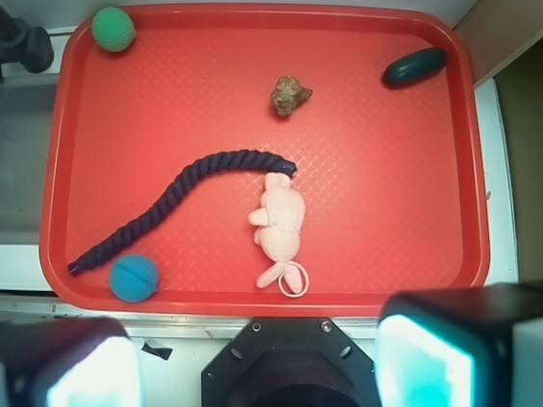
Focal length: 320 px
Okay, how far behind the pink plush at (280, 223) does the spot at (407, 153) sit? 0.05 m
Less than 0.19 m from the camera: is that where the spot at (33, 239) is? no
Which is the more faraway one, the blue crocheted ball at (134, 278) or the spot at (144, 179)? the spot at (144, 179)
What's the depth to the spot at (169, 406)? 0.28 m
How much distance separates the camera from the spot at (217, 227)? 0.30 m
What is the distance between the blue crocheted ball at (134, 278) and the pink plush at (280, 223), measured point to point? 0.13 m
